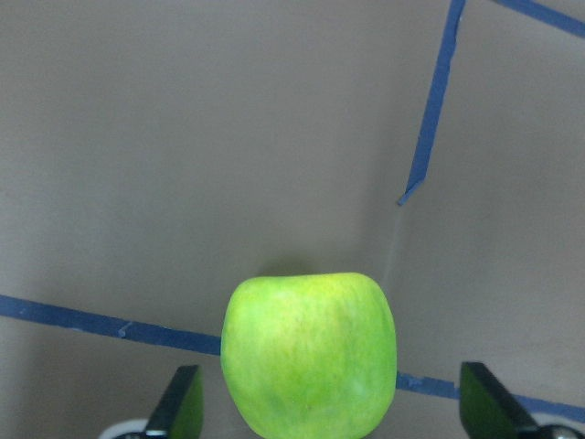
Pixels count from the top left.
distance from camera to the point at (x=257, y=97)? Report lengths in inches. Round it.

9 in, roughly.

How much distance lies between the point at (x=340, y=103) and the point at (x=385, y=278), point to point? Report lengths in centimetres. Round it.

Roughly 10 cm.

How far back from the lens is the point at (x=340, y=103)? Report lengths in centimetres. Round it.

Looks like 24 cm.

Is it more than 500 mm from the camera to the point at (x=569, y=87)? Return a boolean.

False

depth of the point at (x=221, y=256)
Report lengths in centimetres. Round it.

Around 23 cm.

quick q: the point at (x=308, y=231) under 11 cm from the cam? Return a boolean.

False

